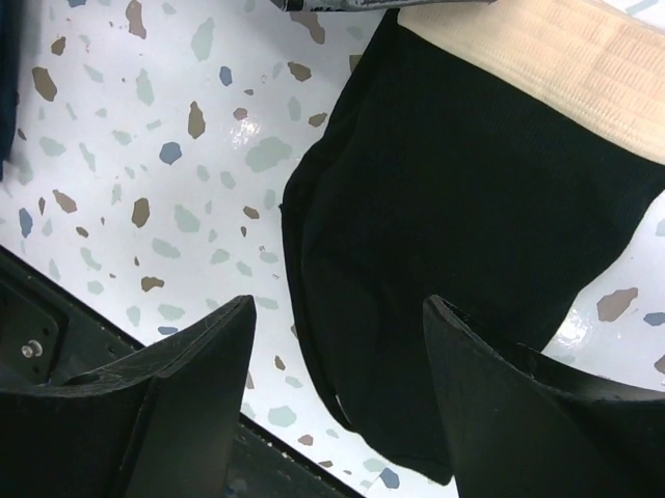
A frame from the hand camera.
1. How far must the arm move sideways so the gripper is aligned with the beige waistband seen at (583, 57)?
Close to 10.3 cm right.
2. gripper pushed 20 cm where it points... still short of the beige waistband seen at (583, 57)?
No
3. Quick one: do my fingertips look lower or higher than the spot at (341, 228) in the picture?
In the picture, the fingertips appear lower than the spot at (341, 228).
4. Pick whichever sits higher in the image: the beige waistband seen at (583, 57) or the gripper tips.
The beige waistband seen at (583, 57) is higher in the image.
